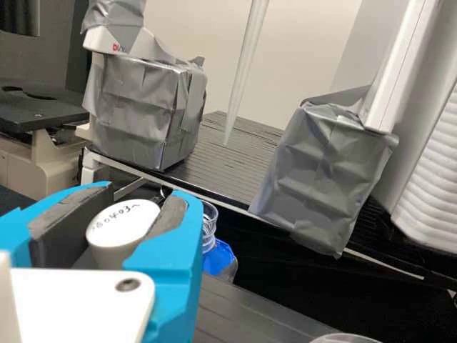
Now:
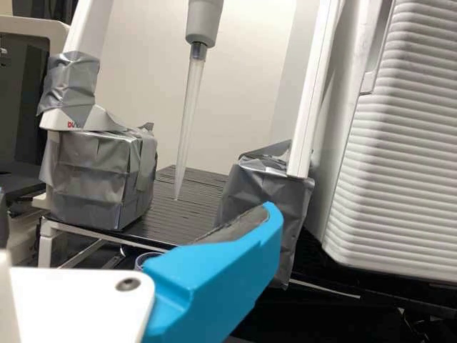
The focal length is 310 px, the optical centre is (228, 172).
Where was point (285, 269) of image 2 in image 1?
[341, 237]
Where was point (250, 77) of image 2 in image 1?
[317, 15]
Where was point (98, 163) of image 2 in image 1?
[143, 95]
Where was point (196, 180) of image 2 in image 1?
[243, 129]
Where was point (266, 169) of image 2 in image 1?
[337, 118]
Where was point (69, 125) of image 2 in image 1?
[114, 48]
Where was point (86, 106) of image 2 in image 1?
[134, 27]
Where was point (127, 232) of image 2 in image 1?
[169, 174]
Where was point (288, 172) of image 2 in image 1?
[366, 123]
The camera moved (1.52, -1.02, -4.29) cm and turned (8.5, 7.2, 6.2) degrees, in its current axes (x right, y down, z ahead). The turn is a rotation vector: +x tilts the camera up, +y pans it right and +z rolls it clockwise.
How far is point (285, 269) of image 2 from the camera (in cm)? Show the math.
In image 1: (341, 237)
Lens distortion: small
Without the rotation = (341, 237) rotated by (-8.5, -7.2, -6.2) degrees = (311, 273)
Disparity in x = 311 - 285 = 26 px
Pixels from centre = 311 - 228 = 83 px
Depth = (focal length × move right - pixels from centre × move ahead) / disparity = (310 × 1.52 - 83 × (-4.29)) / 26 = (471.2 - (-356.07)) / 26 = 827.27 / 26 = 31.8 cm
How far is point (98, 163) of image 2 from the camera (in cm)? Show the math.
In image 1: (143, 95)
Lens distortion: small
Without the rotation = (143, 95) rotated by (-8.5, -7.2, -6.2) degrees = (96, 152)
Disparity in y = 152 - 163 = -11 px
Pixels from centre = 152 - 172 = -20 px
Depth = (focal length × move down - pixels from centre × move ahead) / disparity = (310 × (-1.02) - (-20) × (-4.29)) / (-11) = (-316.2 - 85.8) / (-11) = -402 / (-11) = 36.5 cm
